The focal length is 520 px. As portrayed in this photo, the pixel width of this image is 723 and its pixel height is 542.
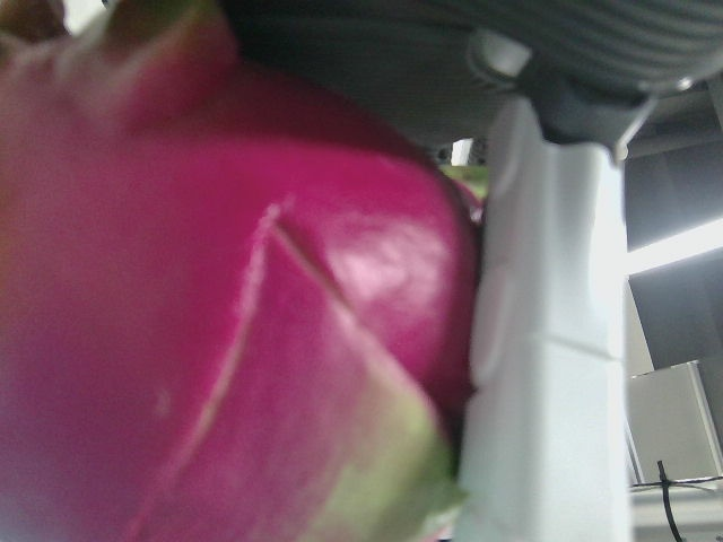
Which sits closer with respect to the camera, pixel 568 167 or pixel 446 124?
pixel 568 167

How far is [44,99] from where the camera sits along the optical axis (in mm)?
72

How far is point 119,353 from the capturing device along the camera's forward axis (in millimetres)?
68

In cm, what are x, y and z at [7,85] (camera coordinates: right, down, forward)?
(-5.1, -2.7, 7.5)

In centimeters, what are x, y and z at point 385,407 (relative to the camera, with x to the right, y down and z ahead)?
(0.3, 1.9, 7.0)

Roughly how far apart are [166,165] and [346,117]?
0.087 feet

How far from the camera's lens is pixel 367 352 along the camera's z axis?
0.069m

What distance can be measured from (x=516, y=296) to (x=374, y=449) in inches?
1.12

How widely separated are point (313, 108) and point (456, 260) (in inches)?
1.20

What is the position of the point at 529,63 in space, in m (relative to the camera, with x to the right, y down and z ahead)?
(0.023, -0.029, 0.073)

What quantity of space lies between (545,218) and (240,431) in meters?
0.050

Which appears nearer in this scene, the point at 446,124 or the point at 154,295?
the point at 154,295

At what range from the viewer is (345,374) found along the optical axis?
69 mm

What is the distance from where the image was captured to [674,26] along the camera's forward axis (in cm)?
6.0

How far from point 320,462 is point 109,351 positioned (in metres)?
0.031

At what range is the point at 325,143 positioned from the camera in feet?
0.241

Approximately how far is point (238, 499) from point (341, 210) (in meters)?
0.042

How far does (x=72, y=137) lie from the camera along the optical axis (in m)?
0.070

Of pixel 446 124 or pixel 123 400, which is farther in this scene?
pixel 446 124

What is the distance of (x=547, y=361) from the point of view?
0.225 ft

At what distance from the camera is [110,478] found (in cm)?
7.1
